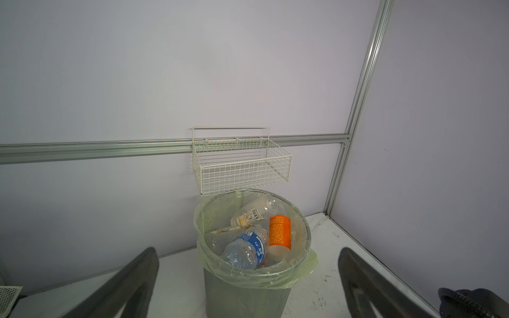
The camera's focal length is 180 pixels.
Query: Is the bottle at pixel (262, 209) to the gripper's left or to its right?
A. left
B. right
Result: B.
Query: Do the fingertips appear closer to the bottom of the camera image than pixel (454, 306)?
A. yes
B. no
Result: B.
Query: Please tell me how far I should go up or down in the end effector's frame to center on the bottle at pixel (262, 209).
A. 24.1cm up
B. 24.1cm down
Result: B.
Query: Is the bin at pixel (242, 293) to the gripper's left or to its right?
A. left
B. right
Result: A.
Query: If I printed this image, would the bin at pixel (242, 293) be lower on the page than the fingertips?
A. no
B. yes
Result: B.
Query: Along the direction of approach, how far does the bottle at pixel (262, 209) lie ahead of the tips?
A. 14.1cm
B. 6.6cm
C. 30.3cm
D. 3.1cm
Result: C.
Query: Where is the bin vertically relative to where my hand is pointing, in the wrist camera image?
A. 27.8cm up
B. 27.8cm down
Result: B.
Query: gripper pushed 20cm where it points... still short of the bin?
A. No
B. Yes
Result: A.
